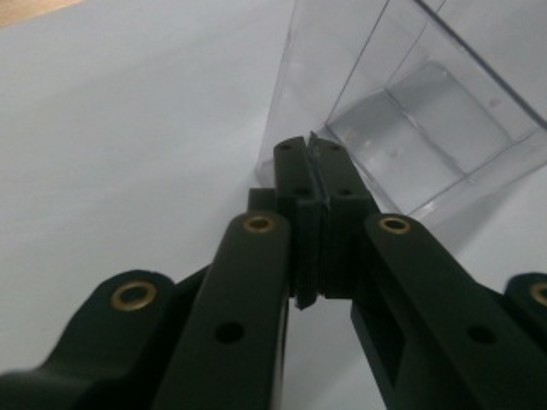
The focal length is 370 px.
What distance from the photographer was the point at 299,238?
8.7 cm

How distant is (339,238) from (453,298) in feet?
0.10

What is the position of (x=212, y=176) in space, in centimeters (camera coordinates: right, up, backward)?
(-2.4, 1.1, -15.1)

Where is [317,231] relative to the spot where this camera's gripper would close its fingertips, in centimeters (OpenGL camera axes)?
(0.4, -1.1, 2.0)

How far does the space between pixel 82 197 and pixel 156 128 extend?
0.04 m

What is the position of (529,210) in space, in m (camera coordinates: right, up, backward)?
(0.118, -0.003, -0.168)

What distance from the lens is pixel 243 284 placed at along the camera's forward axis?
64 mm

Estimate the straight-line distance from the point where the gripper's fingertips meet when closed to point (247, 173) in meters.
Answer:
0.05

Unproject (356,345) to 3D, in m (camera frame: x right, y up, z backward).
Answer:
(0.030, -0.051, -0.134)

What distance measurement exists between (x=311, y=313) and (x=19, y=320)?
9.7 centimetres

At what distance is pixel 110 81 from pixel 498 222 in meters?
0.18

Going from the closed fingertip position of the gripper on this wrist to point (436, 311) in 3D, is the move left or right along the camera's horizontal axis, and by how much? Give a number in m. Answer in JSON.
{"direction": "right", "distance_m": 0.019}

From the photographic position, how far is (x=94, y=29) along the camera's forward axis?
17.0cm

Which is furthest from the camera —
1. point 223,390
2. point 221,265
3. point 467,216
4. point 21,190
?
point 467,216

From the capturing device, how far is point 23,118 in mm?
148

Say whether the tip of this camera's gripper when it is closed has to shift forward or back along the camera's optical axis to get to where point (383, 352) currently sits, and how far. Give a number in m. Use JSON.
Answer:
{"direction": "back", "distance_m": 0.032}

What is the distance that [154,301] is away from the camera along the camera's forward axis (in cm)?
6.3

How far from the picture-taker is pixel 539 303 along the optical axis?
61mm

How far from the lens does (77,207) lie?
137 mm

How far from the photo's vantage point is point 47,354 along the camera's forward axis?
118mm

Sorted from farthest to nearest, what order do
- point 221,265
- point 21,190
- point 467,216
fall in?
point 467,216 → point 21,190 → point 221,265

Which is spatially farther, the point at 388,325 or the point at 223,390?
the point at 388,325

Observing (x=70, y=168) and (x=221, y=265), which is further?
(x=70, y=168)

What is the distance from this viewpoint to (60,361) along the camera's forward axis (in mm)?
51

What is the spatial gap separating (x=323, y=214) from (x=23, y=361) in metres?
0.10

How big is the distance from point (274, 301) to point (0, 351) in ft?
0.35
